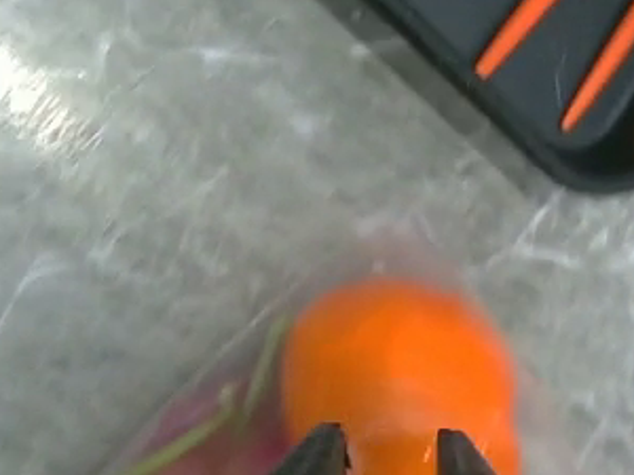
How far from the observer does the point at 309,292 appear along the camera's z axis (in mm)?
254

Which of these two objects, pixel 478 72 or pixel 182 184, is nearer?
pixel 182 184

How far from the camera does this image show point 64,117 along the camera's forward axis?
229mm

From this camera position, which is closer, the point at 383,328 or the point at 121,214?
the point at 383,328

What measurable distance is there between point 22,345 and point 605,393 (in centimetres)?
19.8

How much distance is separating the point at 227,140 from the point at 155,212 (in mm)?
29

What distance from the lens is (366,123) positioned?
257 mm

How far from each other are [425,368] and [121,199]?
3.81 inches

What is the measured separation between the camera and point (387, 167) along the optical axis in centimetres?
26.0

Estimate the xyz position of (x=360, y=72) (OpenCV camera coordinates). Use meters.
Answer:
(0.014, -0.048, 0.255)

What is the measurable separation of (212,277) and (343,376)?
6.6 centimetres

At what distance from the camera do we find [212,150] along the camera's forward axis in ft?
0.794

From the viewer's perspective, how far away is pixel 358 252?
258 millimetres

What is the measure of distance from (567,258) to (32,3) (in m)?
0.180

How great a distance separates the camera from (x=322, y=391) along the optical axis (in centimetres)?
19.4

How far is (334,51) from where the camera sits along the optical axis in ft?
0.828

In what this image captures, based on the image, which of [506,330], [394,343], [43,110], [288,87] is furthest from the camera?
[506,330]

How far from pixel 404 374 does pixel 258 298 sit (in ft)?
0.226

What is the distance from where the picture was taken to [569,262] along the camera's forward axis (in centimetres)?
28.5

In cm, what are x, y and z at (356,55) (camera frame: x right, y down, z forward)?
(1.2, -5.3, 25.5)

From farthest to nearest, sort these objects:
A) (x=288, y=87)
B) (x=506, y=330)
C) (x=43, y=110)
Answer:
(x=506, y=330) → (x=288, y=87) → (x=43, y=110)

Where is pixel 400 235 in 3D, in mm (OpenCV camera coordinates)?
(27, 0, 263)

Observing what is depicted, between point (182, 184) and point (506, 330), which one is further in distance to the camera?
point (506, 330)
